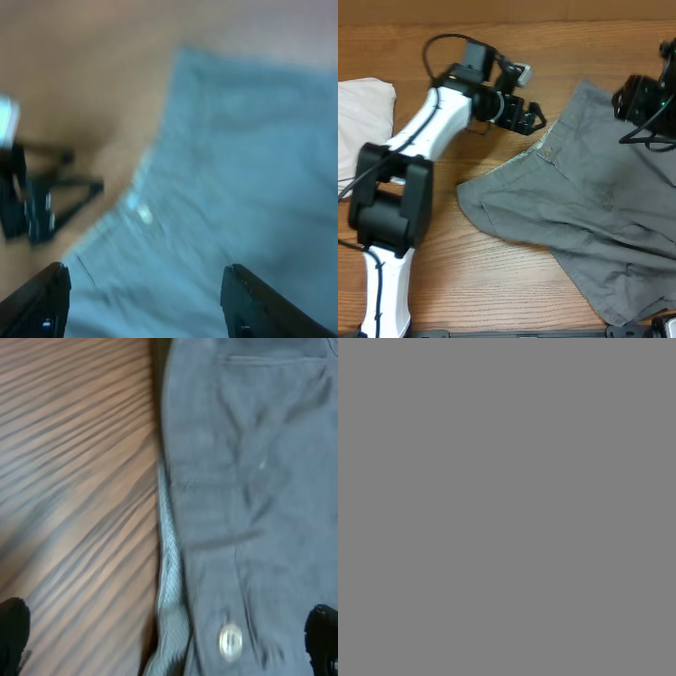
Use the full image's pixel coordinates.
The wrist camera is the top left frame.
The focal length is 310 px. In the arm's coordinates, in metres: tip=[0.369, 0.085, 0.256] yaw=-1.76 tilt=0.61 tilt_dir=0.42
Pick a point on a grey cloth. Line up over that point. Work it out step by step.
Grey cloth: at (298, 169)
Going straight down, the gripper lands at: (233, 212)
Gap right in the picture ≈ 0.066 m
Gap up in the picture ≈ 0.048 m
Picture right, in the arm's axes = (cos(yaw), sin(yaw)) = (cos(-1.76), sin(-1.76)) = (-0.188, -0.982)
Picture up, in the arm's axes = (-sin(yaw), cos(yaw)) = (0.982, -0.188)
Move = gap right × picture right + gap up × picture up = 0.066 × (-0.188, -0.982) + 0.048 × (0.982, -0.188) = (0.035, -0.074) m
Goal = tip + move = (0.369, 0.085) + (0.035, -0.074) = (0.404, 0.011) m
Distance to move = √(0.035² + (-0.074)²) = 0.082 m
Lined up already (within 0.02 m)? 0.082 ≥ 0.02, so no
